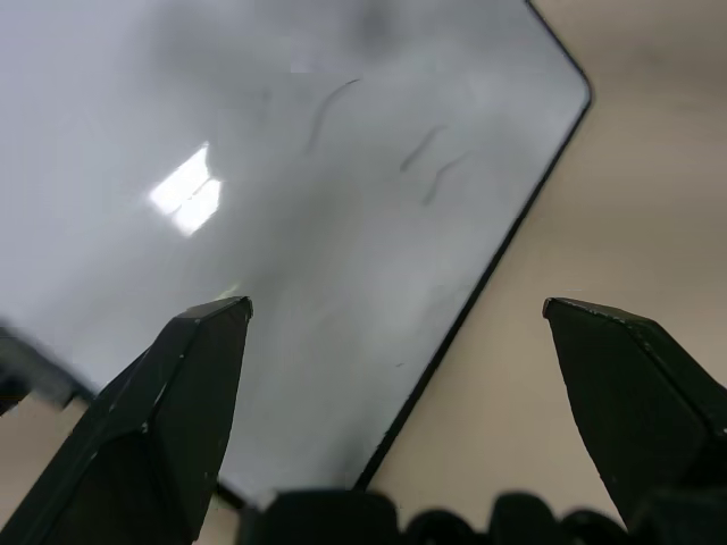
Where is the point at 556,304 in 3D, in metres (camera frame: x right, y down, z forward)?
(0.043, 0.007, 0.101)

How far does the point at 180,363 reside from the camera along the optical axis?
0.216 ft

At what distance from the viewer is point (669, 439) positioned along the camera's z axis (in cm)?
6.5

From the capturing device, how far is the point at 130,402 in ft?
0.199

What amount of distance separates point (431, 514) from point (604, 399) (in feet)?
0.132

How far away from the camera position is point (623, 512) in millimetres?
73

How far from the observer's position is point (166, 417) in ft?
0.202

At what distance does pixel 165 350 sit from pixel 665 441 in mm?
77

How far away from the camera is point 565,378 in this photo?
95 mm

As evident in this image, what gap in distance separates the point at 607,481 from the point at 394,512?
1.74 inches

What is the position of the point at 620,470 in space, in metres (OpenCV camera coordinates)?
(0.044, 0.033, 0.075)

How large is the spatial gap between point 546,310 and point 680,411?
4.4 cm

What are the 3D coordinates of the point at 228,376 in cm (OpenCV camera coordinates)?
(-2.6, 2.0, 8.7)

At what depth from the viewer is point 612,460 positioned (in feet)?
0.252

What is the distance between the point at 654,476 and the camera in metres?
0.068

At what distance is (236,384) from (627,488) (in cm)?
7.4

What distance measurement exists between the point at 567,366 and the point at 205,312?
0.243 ft

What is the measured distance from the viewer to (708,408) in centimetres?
6.1
